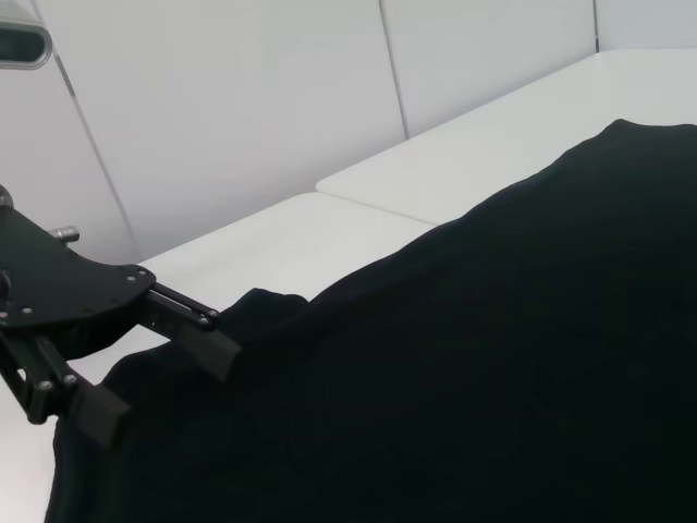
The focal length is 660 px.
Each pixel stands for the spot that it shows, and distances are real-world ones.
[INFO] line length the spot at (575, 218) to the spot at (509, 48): 19 inches
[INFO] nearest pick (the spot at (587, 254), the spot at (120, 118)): the spot at (587, 254)
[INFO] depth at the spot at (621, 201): 23 inches
